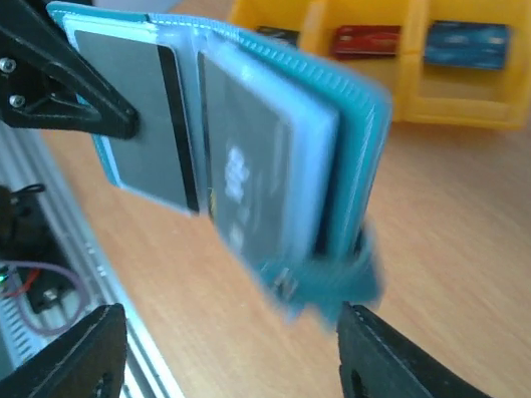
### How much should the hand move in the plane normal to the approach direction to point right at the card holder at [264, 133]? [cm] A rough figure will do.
Right 1 cm, then up 3 cm.

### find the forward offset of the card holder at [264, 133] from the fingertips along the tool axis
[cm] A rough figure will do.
Roughly 5 cm.

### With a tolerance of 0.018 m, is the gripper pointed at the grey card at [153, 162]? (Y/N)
N.

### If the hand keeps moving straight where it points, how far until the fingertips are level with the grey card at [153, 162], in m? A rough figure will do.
Roughly 0.10 m.

